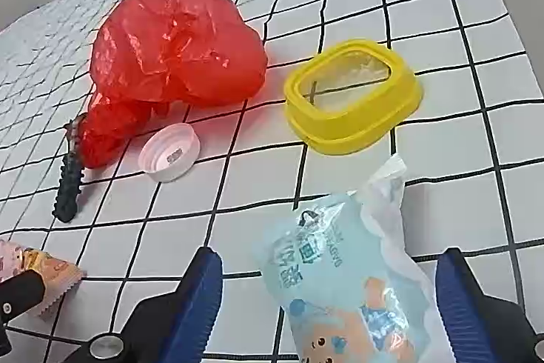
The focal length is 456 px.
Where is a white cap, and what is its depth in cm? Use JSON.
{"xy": [169, 152], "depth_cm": 27.1}
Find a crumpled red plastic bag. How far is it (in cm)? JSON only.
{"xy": [176, 53], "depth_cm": 23.4}
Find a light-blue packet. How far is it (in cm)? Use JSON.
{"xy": [362, 317], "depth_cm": 12.8}
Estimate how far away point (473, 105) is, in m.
0.220
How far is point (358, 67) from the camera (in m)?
0.269
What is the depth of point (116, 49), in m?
0.232
